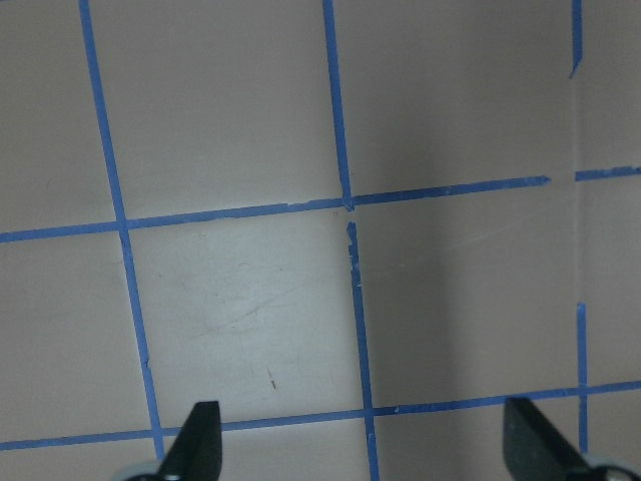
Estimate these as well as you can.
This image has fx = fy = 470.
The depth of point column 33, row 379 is 52.1 centimetres.
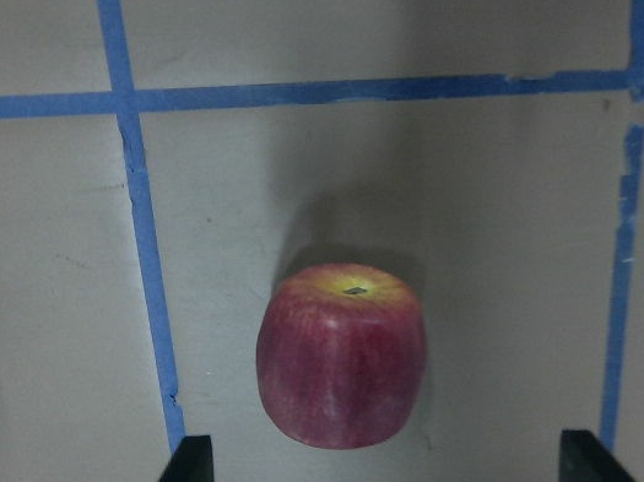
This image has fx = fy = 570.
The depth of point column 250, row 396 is 31.4 centimetres.
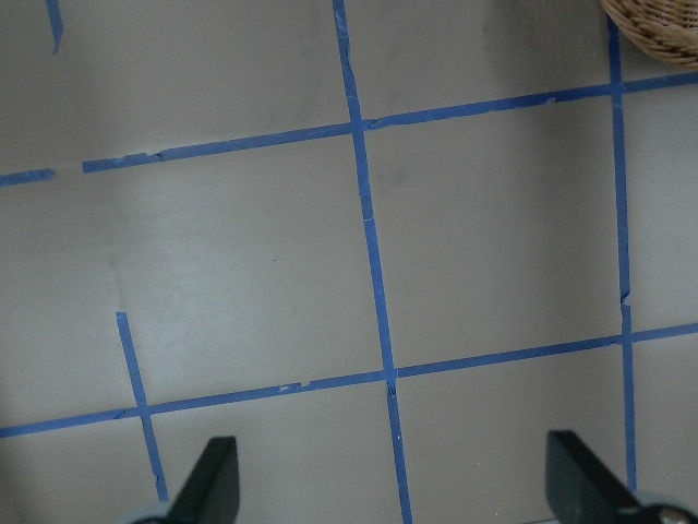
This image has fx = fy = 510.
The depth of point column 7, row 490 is 50.8 centimetres.
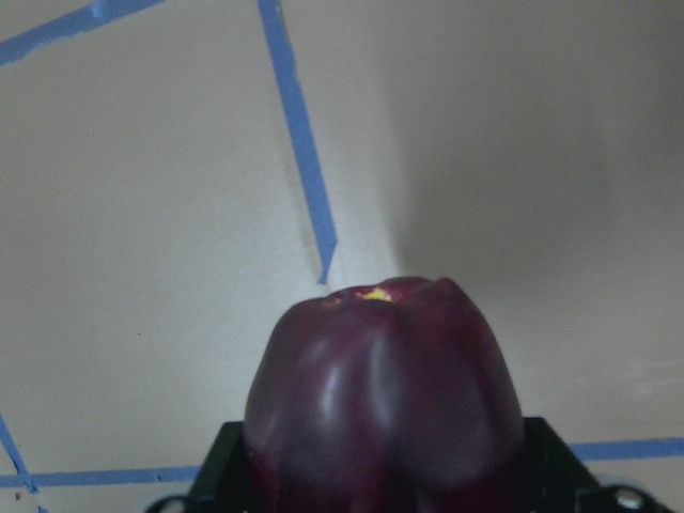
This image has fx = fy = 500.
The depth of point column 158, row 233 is 24.2 centimetres.
